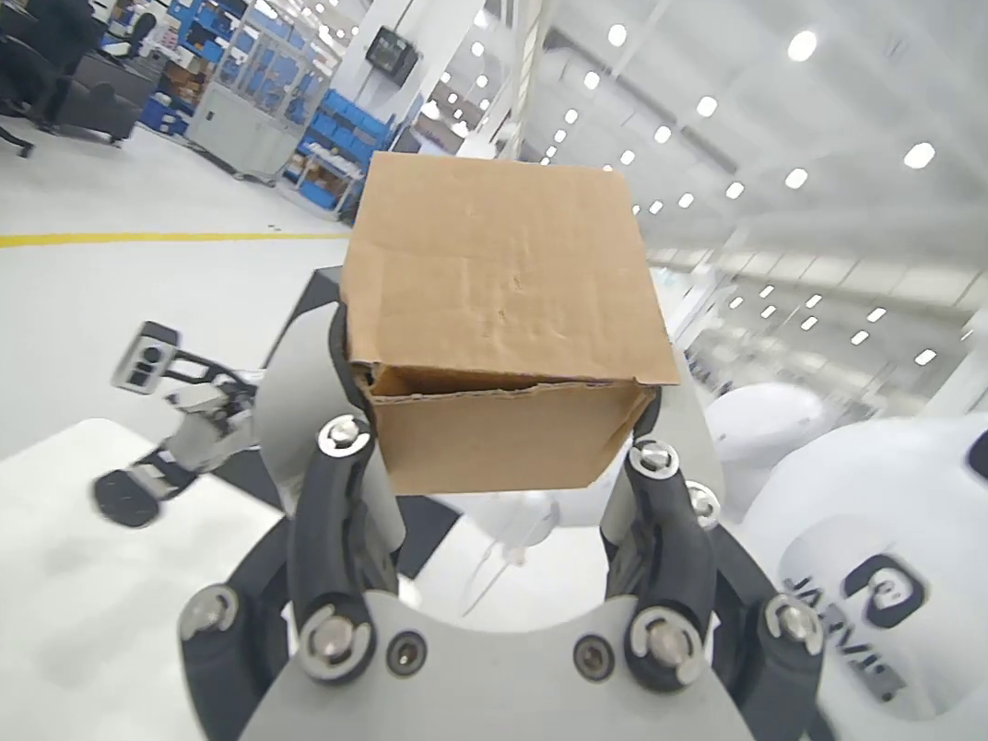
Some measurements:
**Ignore everything else; how wide is the small brown cardboard carton seen at <511, 350>?
1: 78 mm
2: 163 mm**
1

**depth from camera for the small brown cardboard carton seen at <511, 350>
1: 201 mm
2: 389 mm
3: 104 mm**
3

